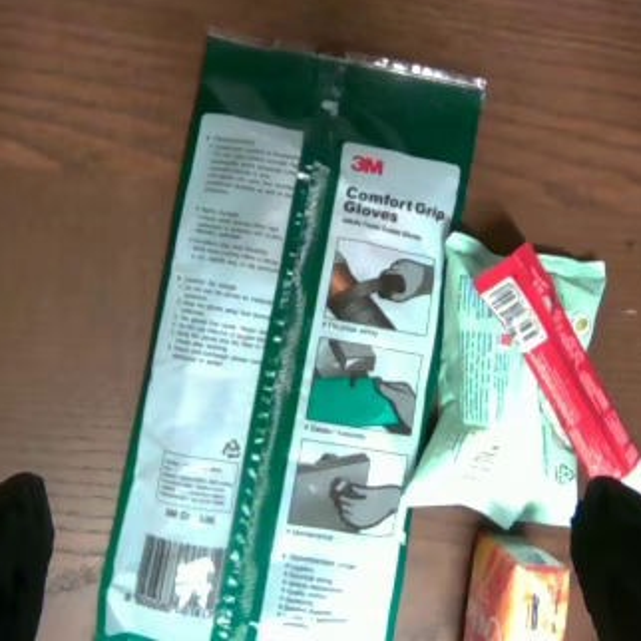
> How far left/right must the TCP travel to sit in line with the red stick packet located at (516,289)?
Right 3.6in
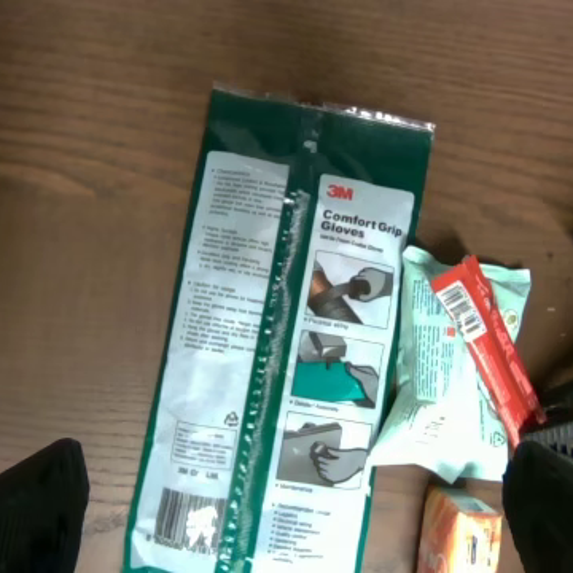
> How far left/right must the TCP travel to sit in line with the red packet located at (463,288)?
Right 3.7in
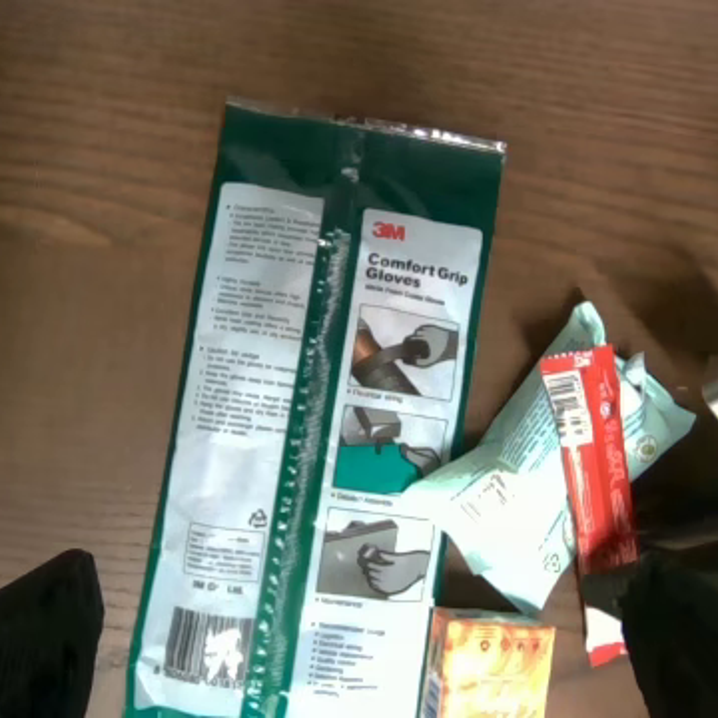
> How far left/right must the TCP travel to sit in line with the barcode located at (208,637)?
Left 2.5in
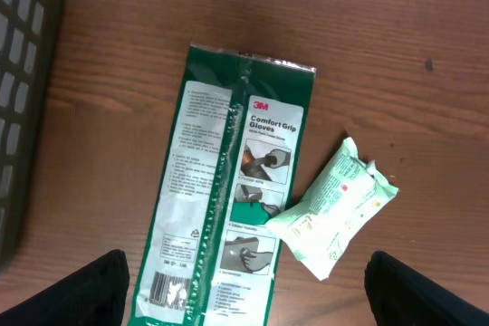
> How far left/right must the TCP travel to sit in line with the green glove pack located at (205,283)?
Left 1.5in
